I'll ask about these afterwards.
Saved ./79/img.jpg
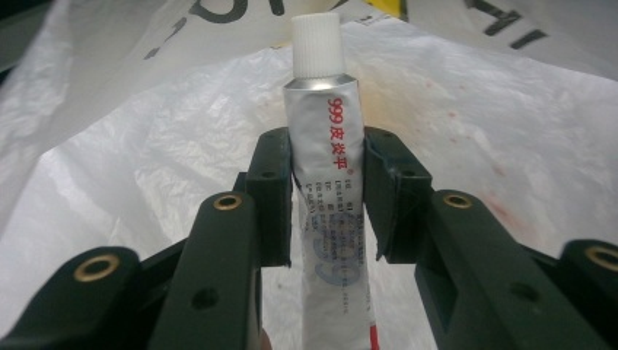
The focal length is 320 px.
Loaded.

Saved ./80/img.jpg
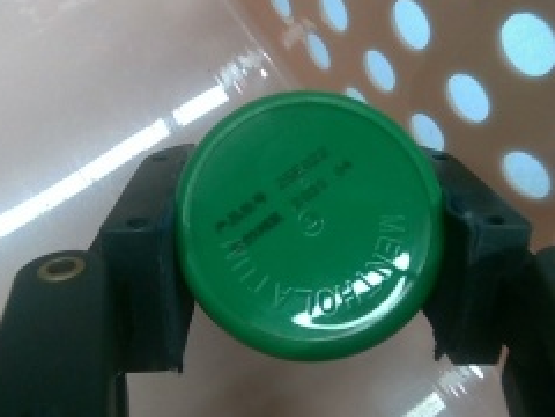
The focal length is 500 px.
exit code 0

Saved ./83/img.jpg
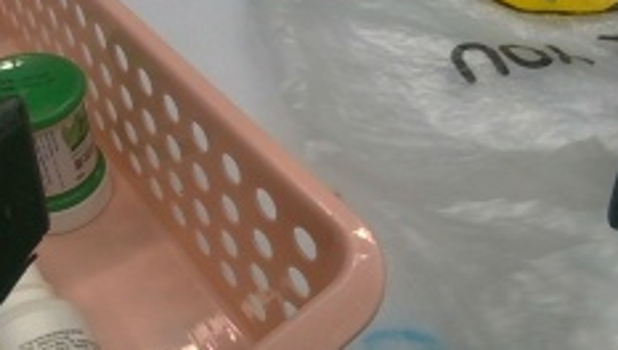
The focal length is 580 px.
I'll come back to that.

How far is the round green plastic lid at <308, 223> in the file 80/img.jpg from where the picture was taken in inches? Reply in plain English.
About 2.6 inches.

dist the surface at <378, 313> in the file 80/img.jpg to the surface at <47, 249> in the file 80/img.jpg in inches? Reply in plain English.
Somewhere around 3.5 inches.

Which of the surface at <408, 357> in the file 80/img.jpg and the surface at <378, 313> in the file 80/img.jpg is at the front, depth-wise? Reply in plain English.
The surface at <378, 313> in the file 80/img.jpg is closer to the camera.

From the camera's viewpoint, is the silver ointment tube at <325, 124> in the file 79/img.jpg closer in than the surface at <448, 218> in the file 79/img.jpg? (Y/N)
N

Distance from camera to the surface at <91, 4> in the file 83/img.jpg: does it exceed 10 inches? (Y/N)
N

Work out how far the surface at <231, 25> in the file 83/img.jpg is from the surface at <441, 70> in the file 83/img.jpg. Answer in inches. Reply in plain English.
4.6 inches

